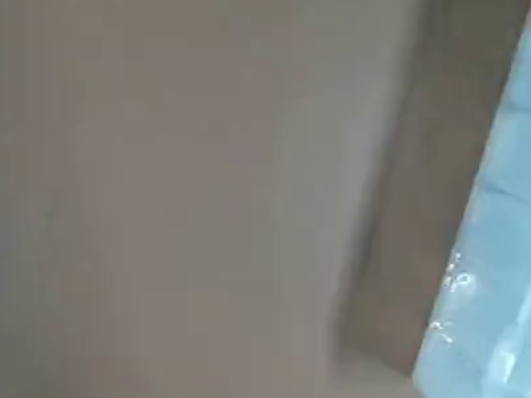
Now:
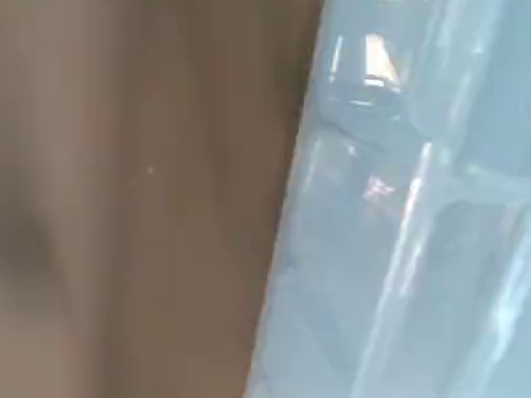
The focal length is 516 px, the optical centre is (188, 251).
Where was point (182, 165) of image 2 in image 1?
[429, 124]
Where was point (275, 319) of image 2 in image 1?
[471, 221]
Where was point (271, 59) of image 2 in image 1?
[486, 65]
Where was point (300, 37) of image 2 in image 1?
[503, 54]
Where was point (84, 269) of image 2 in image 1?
[363, 186]
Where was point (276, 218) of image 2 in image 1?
[477, 158]
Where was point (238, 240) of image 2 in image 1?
[453, 171]
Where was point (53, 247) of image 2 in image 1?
[349, 171]
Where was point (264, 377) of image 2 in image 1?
[459, 262]
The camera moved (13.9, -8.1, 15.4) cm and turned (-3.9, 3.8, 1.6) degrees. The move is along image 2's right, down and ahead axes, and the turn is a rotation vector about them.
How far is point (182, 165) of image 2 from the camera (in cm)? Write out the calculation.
Match in image 1: (429, 124)
Lens distortion: small
Corrected for the turn = (429, 124) rotated by (3.9, -3.8, -1.6) degrees = (389, 84)
Parallax in x = 389 - 182 = 207 px
Pixels from centre = 389 - 188 = 201 px
Depth = (focal length · move right - pixels from centre · move ahead) / parallax = (516 · 13.9 - 201 · 15.4) / 207 = (7172.4 - 3095.4) / 207 = 4077 / 207 = 19.7 cm
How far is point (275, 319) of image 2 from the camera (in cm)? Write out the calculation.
Match in image 1: (471, 221)
Lens distortion: small
Corrected for the turn = (471, 221) rotated by (3.9, -3.8, -1.6) degrees = (428, 180)
Parallax in x = 428 - 275 = 153 px
Pixels from centre = 428 - 188 = 240 px
Depth = (focal length · move right - pixels from centre · move ahead) / parallax = (516 · 13.9 - 240 · 15.4) / 153 = (7172.4 - 3696) / 153 = 3476.4 / 153 = 22.7 cm
